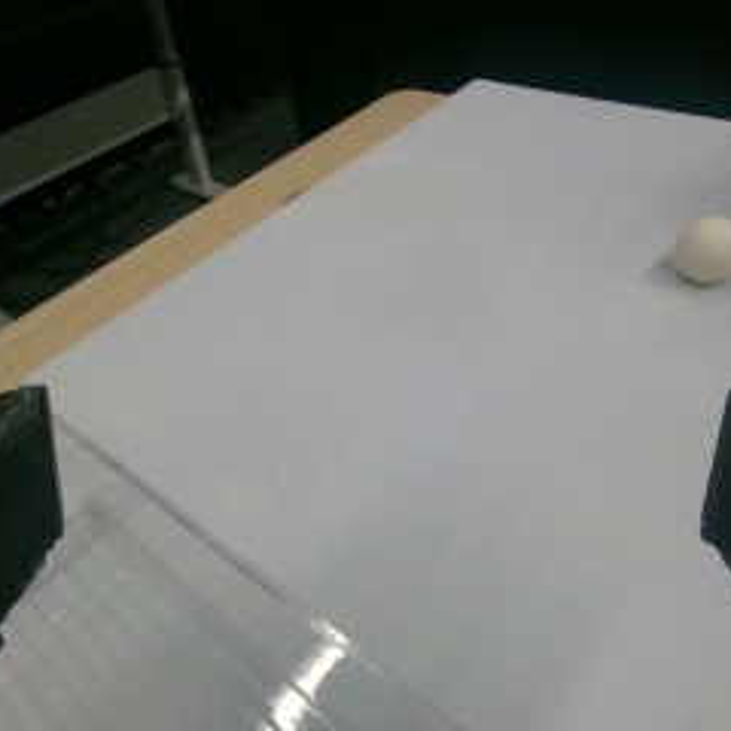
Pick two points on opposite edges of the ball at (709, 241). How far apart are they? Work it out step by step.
True size: about 4.2 cm
Edges: (709, 214), (709, 284)
Apparent size = 284 - 214 = 70 px
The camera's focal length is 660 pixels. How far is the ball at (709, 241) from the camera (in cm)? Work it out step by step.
Depth = focal length * true size / apparent size = 660 * 4.2 / 70 = 39.6 cm
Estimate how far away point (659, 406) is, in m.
0.345
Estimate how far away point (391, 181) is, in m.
0.556
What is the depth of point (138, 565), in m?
0.315
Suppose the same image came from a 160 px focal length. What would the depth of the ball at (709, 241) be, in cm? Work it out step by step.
Depth = focal length * true size / apparent size = 160 * 4.2 / 70 = 9.6 cm
